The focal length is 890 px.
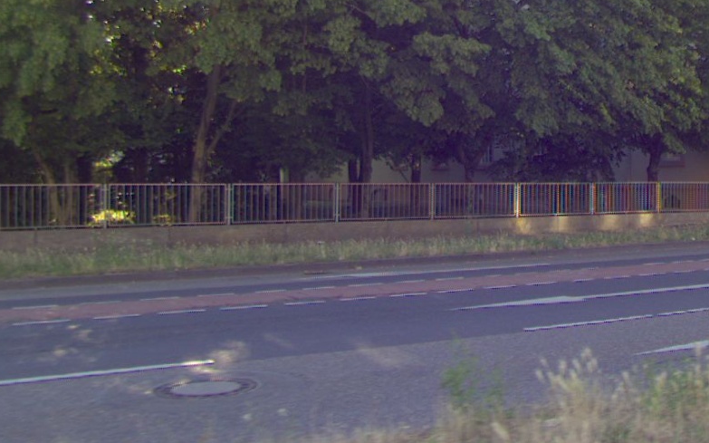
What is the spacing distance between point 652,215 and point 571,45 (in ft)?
23.9

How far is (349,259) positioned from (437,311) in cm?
682

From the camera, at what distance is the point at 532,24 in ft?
57.3

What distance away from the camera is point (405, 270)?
14056 mm

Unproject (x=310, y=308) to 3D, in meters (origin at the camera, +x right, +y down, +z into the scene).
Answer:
(-0.44, 0.90, 10.06)

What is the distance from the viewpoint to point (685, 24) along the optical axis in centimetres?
2266

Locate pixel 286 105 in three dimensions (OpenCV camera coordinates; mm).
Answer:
(-1527, -2642, 21601)

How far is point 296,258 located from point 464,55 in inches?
206

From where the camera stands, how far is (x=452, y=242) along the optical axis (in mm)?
17641

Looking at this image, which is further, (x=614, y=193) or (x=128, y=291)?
(x=614, y=193)

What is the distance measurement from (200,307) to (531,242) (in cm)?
920

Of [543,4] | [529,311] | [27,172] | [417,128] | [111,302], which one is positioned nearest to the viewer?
[529,311]

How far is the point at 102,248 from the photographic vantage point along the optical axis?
1634cm

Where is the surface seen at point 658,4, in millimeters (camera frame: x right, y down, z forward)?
(8555, -5880, 23878)

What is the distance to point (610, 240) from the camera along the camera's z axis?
62.1 ft

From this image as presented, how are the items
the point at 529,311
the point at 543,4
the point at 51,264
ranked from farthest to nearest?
1. the point at 543,4
2. the point at 51,264
3. the point at 529,311

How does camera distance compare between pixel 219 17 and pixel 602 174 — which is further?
pixel 602 174

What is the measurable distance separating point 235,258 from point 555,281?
19.7 ft

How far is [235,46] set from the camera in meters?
17.1

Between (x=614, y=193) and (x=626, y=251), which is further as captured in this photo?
(x=614, y=193)

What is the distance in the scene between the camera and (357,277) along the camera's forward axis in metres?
13.2

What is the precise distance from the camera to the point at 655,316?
8.72m

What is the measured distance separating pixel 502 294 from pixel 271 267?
5.80 meters
